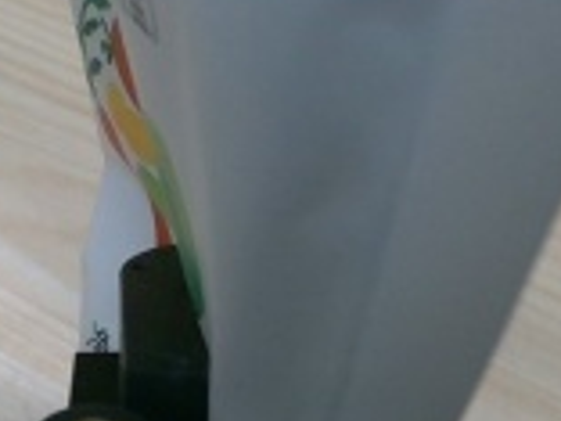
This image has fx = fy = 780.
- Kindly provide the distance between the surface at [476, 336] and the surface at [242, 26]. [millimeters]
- I'd say 25 mm.
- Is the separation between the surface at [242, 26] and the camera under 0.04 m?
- Nope.
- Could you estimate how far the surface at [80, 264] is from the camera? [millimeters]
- Somewhere near 193 mm.
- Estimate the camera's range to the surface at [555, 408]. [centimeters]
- 21.7 cm.
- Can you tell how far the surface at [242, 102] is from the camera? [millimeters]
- Approximately 54 mm.
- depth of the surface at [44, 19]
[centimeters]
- I'd say 25.7 cm.
